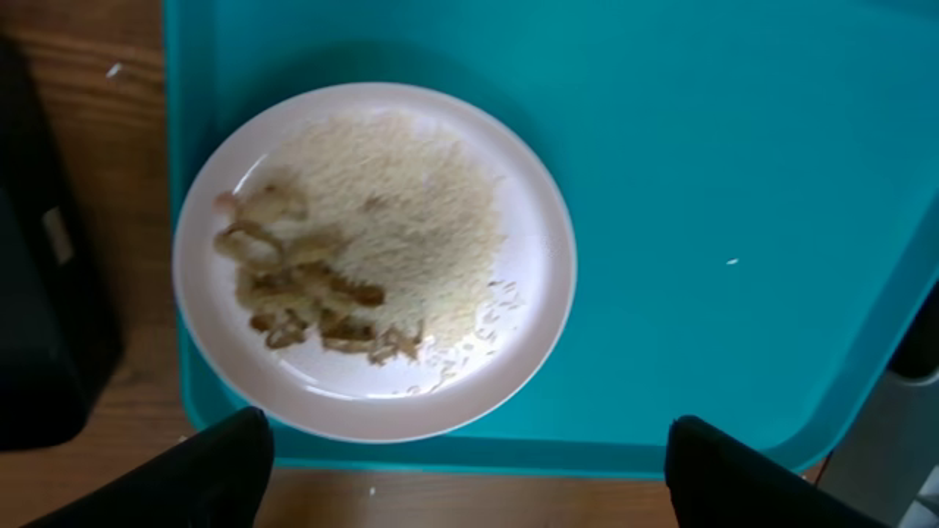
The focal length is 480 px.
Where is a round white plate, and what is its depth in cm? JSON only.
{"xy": [346, 401], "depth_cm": 26.6}
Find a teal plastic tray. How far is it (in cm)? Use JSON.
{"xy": [725, 119], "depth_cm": 23.4}
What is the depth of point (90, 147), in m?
0.206
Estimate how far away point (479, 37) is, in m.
0.205
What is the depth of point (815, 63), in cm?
22.8
